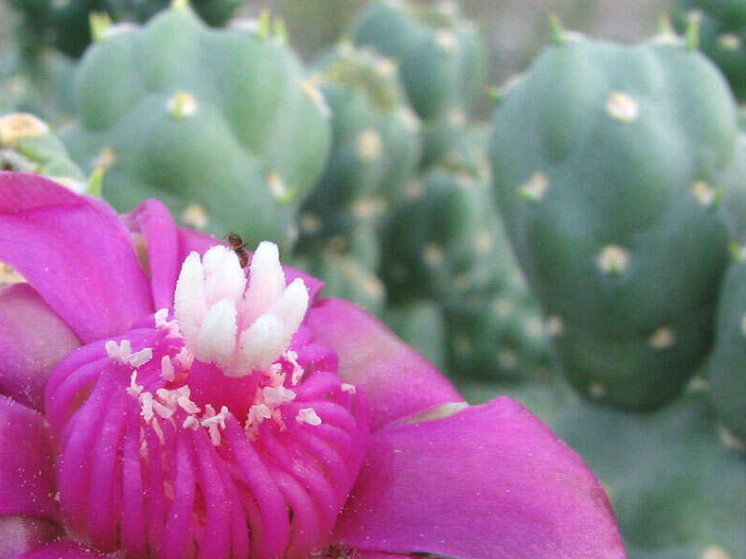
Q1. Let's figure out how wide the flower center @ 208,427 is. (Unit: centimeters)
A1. 1.9 centimeters

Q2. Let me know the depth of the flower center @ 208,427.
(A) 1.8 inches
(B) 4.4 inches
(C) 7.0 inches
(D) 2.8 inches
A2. (B) 4.4 inches

